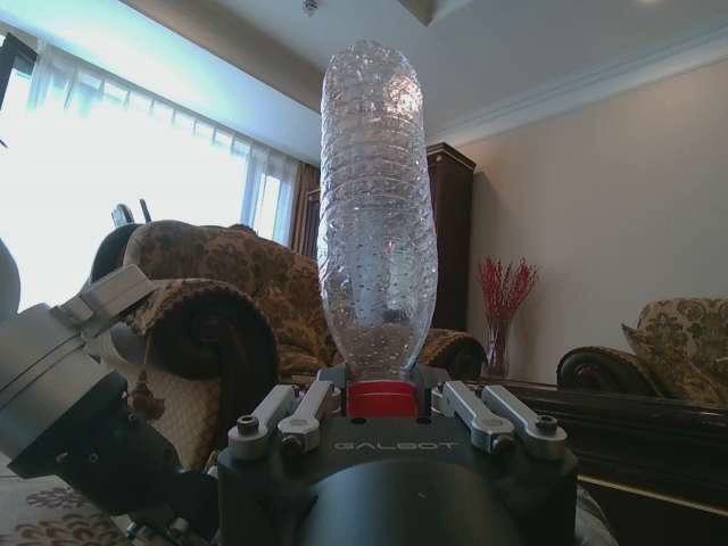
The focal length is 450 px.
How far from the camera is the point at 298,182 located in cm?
416.8

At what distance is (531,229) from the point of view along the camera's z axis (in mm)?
2880

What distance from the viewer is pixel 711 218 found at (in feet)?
7.195

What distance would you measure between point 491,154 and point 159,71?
2378 millimetres

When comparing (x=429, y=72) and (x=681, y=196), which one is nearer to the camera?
(x=681, y=196)

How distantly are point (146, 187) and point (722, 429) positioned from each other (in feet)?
11.587

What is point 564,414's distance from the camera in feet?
1.872

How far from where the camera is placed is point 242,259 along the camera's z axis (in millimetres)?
1671

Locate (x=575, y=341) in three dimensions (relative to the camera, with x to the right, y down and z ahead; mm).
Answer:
(1235, 371, 2510)

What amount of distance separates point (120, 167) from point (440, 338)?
2.753 m

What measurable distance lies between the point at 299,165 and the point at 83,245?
197.6cm

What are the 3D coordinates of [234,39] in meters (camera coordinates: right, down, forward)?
(-0.776, -1.504, 2.792)

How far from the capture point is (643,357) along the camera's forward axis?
5.328ft

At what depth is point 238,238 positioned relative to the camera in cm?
170.9

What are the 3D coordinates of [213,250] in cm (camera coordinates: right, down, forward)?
(-51.6, -9.2, 158.9)

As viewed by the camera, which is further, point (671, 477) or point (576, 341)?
point (576, 341)

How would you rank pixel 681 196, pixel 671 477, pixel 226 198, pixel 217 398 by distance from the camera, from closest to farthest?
pixel 671 477 → pixel 217 398 → pixel 681 196 → pixel 226 198

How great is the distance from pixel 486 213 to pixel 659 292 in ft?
3.985

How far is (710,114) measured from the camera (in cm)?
229.2

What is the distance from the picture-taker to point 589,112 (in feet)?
9.067

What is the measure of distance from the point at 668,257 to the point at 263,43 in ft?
8.860

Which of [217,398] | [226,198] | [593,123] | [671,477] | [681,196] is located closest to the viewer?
[671,477]

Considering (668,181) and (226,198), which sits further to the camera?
(226,198)
